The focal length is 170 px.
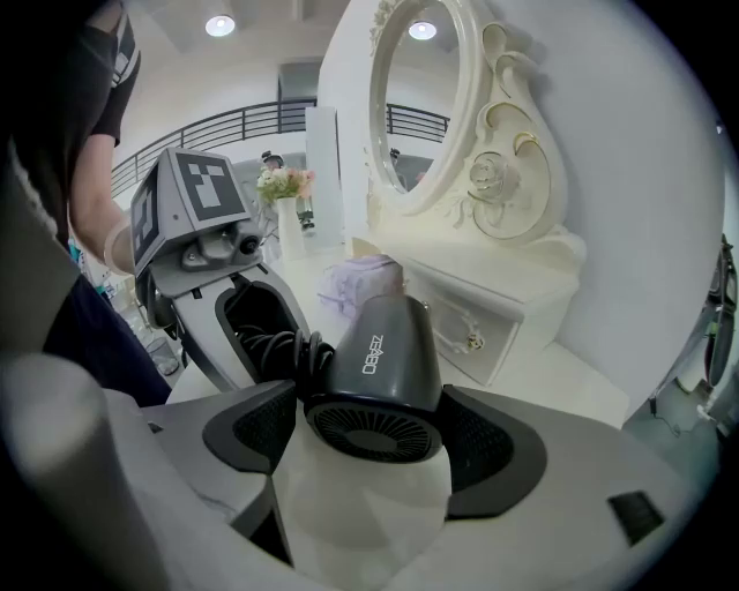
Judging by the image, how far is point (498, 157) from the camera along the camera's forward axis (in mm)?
148

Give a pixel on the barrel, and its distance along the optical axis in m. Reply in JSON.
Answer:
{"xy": [380, 358], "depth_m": 0.093}

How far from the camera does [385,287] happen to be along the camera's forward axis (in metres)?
0.24

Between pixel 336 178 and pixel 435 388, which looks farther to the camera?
pixel 336 178

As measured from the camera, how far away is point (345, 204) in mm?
1266

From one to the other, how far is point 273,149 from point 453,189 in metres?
3.95

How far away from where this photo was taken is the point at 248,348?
120 millimetres

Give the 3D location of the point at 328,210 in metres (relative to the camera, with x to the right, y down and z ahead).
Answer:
(-0.344, -0.706, 1.366)

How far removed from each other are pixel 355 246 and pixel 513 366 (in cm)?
54.5

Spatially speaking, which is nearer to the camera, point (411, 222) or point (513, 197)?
point (513, 197)

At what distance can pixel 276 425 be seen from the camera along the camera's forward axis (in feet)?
0.24

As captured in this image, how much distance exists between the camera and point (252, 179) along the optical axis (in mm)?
3117

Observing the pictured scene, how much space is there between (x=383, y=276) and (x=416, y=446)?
19.5 cm

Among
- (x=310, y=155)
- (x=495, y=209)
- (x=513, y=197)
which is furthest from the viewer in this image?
(x=310, y=155)

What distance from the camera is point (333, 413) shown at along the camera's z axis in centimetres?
8.0

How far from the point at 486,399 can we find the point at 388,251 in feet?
0.68

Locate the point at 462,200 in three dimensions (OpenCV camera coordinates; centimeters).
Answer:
(14.4, -14.5, 23.1)

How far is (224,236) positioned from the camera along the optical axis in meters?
0.11
